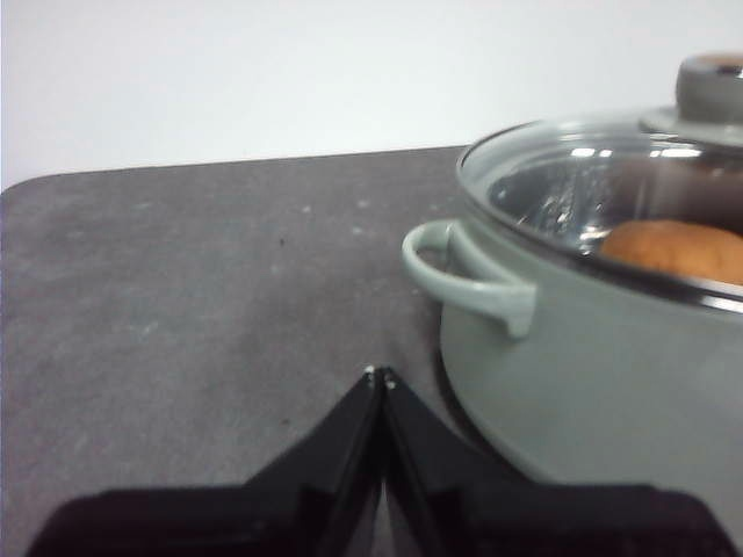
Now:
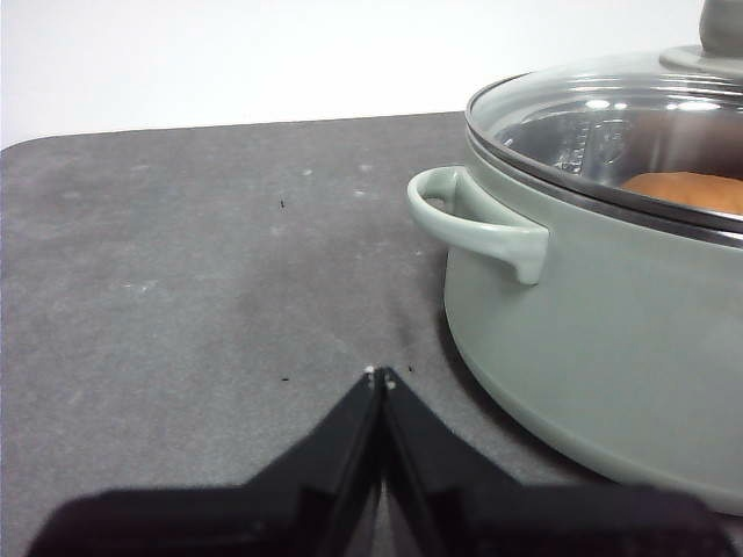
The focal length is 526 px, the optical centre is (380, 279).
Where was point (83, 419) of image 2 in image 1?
[88, 464]
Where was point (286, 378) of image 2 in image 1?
[286, 421]
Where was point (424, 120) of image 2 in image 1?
[419, 155]
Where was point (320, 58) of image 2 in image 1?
[319, 97]
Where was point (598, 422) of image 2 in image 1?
[588, 470]
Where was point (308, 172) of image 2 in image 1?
[307, 209]
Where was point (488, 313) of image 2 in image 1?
[481, 361]
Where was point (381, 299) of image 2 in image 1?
[378, 339]
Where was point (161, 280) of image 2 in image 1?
[164, 321]
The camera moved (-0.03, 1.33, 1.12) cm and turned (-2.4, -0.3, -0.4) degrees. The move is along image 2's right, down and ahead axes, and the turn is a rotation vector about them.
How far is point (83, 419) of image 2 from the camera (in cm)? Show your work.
Match in image 1: (88, 464)
Lens distortion: small
Corrected for the turn = (88, 464) rotated by (2.4, 0.3, 0.4) degrees = (94, 437)
Disparity in y = 437 - 419 = 18 px
Pixels from centre = 437 - 279 = 158 px
Depth = (focal length × move down - pixels from centre × move ahead) / disparity = (526 × 1.33 - 158 × 1.12) / 18 = (699.58 - 176.96) / 18 = 522.62 / 18 = 29.0 cm
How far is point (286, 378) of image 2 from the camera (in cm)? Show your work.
Match in image 1: (286, 421)
Lens distortion: small
Corrected for the turn = (286, 421) rotated by (2.4, 0.3, 0.4) degrees = (289, 397)
Disparity in y = 397 - 378 = 19 px
Pixels from centre = 397 - 279 = 118 px
Depth = (focal length × move down - pixels from centre × move ahead) / disparity = (526 × 1.33 - 118 × 1.12) / 19 = (699.58 - 132.16) / 19 = 567.42 / 19 = 29.9 cm
